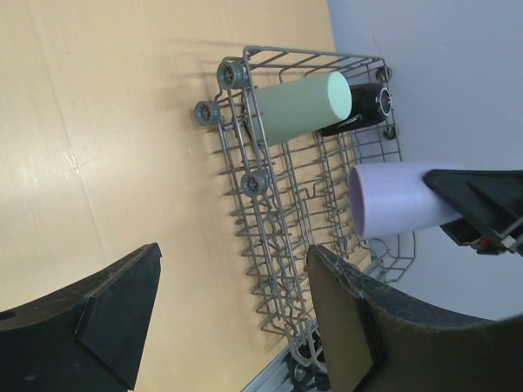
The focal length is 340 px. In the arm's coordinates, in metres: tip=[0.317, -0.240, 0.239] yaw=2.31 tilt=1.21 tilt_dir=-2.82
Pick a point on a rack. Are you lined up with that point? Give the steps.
Rack: at (290, 186)
Spot straight below the gripper: (56, 255)
Offset right in the image ≈ 0.349 m
Offset up in the image ≈ 0.116 m
Image right, in the arm's axes = (cos(yaw), sin(yaw)) = (cos(2.31), sin(2.31)) = (-0.674, 0.739)
Image up, in the arm's axes = (-sin(yaw), cos(yaw)) = (-0.739, -0.674)
Move = offset right * image right + offset up * image up = 0.349 * (-0.674, 0.739) + 0.116 * (-0.739, -0.674) = (-0.321, 0.180) m
Goal = tip + move = (0.317, -0.240) + (-0.321, 0.180) = (-0.004, -0.060) m
Length of the move = sqrt((-0.321)^2 + 0.180^2) = 0.368 m
Lined up (within 0.02 m)? 0.368 >= 0.02, so no
